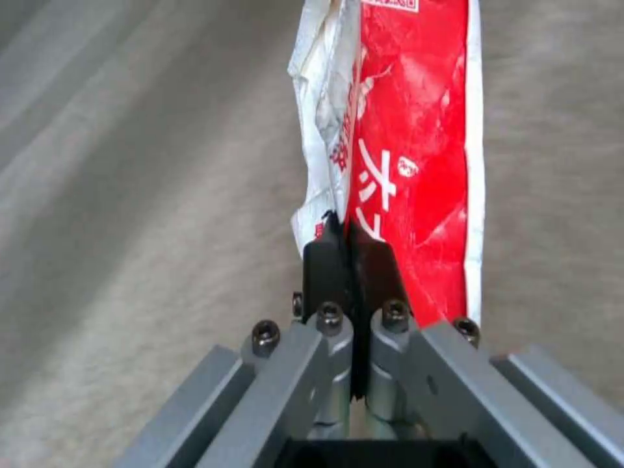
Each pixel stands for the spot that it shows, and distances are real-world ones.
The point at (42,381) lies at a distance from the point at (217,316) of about 12 cm.
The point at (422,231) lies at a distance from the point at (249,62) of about 19 cm.
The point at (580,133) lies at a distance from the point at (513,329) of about 10 cm.
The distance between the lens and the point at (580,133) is 18 cm.
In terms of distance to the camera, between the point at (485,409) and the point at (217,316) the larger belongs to the point at (217,316).
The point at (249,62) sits 26 cm from the camera.
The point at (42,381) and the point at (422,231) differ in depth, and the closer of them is the point at (422,231).
